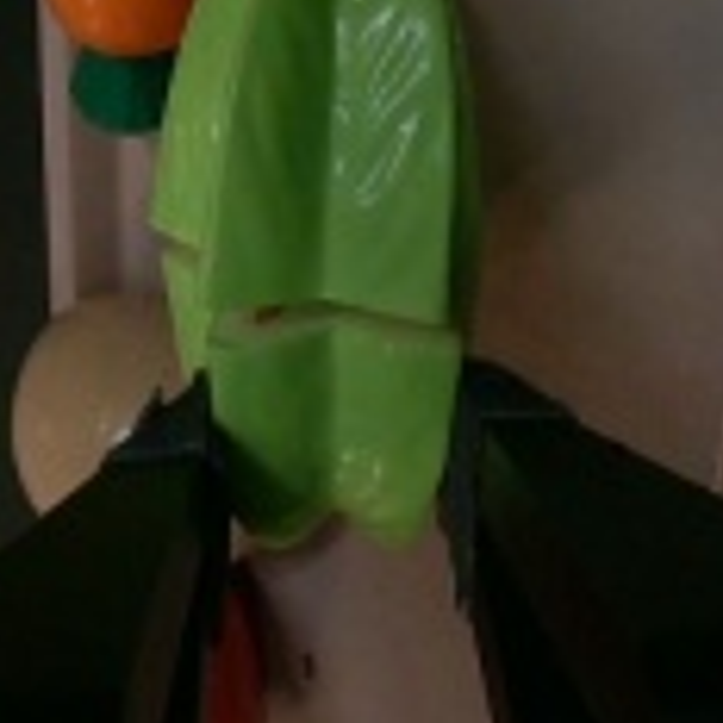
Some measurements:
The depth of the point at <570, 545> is nine centimetres.
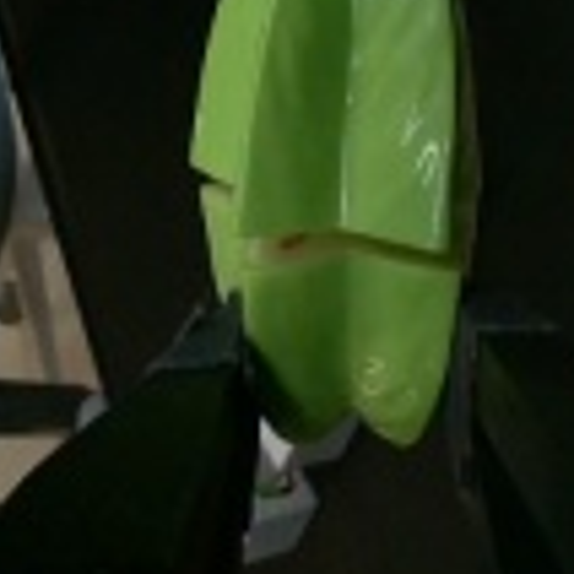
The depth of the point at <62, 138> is forty-nine centimetres.
